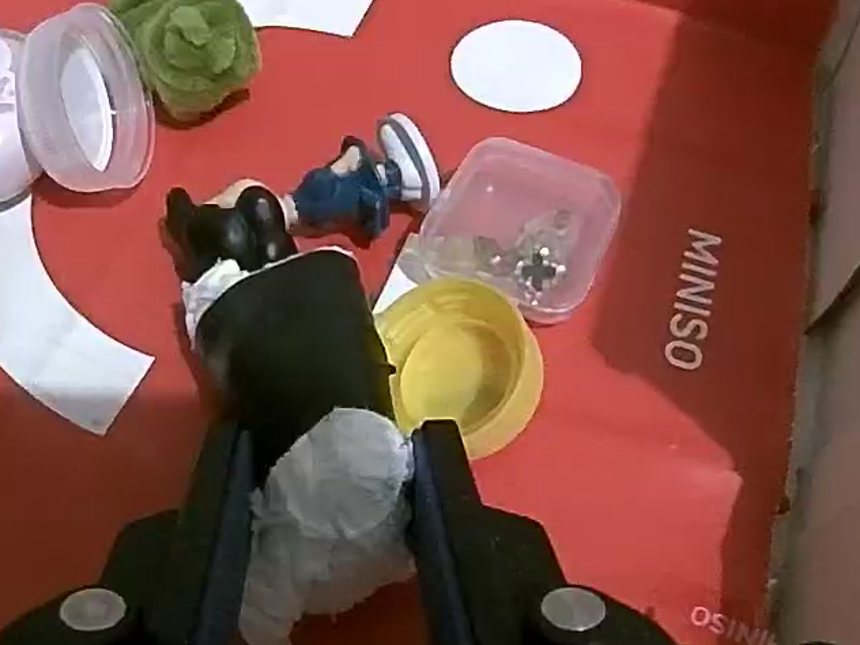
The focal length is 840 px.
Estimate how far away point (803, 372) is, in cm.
14.3
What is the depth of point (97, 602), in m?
0.075
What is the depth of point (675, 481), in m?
0.133
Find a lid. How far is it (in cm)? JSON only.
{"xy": [468, 354], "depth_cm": 13.8}
